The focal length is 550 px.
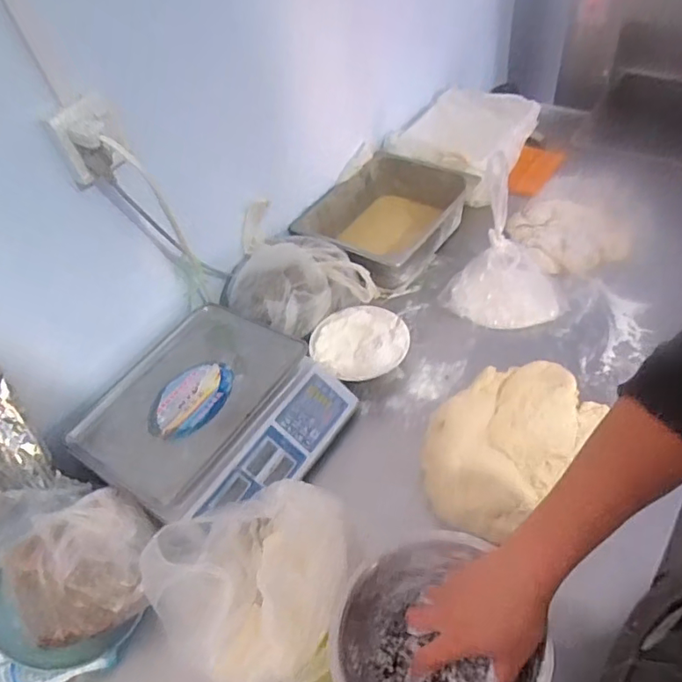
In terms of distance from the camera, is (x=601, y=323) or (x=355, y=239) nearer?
(x=601, y=323)

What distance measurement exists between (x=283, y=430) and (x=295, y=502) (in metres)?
0.191

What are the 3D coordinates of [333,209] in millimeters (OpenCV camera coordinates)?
(-12, -266, 1176)

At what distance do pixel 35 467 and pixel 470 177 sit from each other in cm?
97.5

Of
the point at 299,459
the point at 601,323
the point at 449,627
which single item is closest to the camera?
the point at 449,627

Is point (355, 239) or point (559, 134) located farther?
point (559, 134)

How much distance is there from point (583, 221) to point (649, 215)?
143 mm

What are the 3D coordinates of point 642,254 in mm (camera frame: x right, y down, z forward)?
(605, -167, 1101)

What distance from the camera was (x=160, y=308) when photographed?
1.041 m

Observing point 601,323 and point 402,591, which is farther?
point 601,323

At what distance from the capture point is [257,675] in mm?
549

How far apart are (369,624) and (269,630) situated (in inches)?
4.30

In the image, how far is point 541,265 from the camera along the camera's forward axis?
108.5cm

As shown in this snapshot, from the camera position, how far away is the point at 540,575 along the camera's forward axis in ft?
1.460

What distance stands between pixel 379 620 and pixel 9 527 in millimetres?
520

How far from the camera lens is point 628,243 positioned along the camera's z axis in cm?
111.1

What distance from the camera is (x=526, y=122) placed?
1326mm

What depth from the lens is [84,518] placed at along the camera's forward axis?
0.683 metres

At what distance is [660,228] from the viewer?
1.137 meters

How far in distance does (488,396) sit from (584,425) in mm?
147

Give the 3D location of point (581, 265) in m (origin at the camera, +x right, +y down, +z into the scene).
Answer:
(0.480, -0.143, 1.095)

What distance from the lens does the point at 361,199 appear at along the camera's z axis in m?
1.211

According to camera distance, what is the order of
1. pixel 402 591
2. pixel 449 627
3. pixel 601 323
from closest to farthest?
pixel 449 627
pixel 402 591
pixel 601 323
